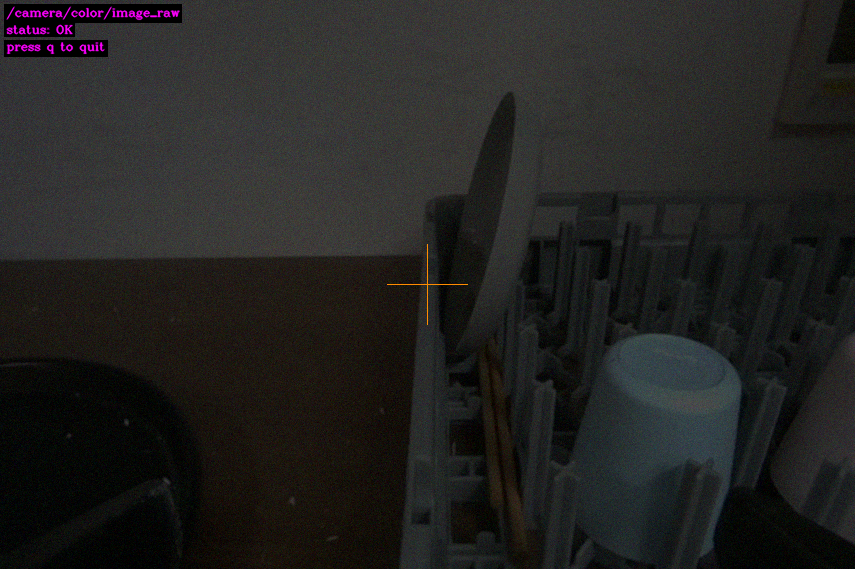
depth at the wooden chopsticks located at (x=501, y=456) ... 0.31 m
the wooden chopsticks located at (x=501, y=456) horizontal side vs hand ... Right
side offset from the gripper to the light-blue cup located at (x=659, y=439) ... 0.09 m to the right
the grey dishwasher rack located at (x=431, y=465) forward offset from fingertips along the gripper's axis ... 0.09 m
